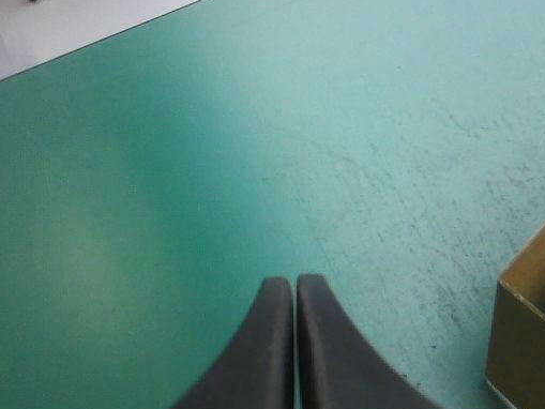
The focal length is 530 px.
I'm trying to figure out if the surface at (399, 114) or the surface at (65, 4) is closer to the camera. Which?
The surface at (399, 114).

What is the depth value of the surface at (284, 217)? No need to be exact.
461 mm.

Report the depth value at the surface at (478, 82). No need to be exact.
474 mm.

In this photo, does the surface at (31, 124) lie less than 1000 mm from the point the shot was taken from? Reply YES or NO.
YES.

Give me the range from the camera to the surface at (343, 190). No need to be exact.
460 mm.

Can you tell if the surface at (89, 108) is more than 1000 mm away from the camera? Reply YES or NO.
NO.

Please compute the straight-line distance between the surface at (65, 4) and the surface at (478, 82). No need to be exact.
1353 mm.

